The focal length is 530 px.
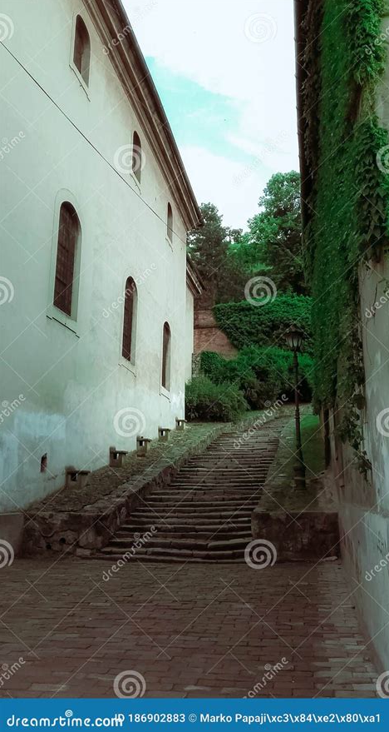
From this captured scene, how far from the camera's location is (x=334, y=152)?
19.8 feet

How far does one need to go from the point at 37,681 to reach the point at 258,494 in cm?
763

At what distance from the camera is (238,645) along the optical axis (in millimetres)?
4607

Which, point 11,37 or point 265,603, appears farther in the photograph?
point 11,37

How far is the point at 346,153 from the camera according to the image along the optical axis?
5186 mm

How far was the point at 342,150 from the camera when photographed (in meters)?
5.55

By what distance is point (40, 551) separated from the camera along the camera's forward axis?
847 centimetres

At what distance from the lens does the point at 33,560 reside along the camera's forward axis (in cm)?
825

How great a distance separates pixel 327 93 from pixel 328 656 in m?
6.09

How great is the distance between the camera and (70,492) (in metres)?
10.1

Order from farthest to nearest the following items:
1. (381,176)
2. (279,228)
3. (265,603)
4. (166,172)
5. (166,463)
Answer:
(279,228) → (166,172) → (166,463) → (265,603) → (381,176)

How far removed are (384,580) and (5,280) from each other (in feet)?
23.4

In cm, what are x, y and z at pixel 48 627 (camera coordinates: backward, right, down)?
(-509, -140, 250)

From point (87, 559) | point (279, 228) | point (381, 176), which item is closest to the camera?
point (381, 176)

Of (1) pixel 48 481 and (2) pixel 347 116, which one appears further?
(1) pixel 48 481

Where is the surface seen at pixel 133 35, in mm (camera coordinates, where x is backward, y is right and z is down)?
(-14101, -1619, -8747)

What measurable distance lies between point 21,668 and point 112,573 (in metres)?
3.59

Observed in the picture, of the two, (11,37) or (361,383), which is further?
(11,37)

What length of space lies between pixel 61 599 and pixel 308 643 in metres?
2.95

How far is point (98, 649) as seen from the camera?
4.46 m

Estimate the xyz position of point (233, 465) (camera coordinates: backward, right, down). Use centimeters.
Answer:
(-1370, 100, 257)

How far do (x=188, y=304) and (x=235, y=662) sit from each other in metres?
23.1

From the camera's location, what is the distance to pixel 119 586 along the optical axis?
22.2 ft
